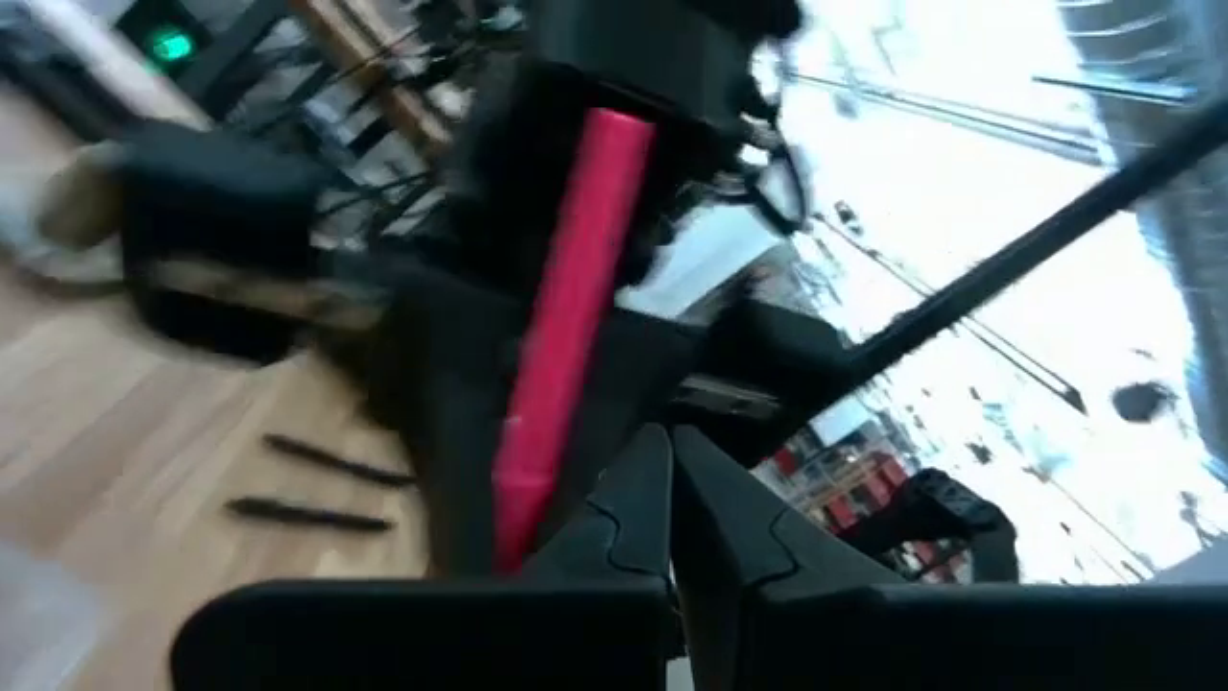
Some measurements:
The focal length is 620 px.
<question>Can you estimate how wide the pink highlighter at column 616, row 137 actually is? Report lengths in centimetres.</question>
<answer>1.3 centimetres</answer>
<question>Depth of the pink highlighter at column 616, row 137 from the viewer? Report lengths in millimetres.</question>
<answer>122 millimetres</answer>
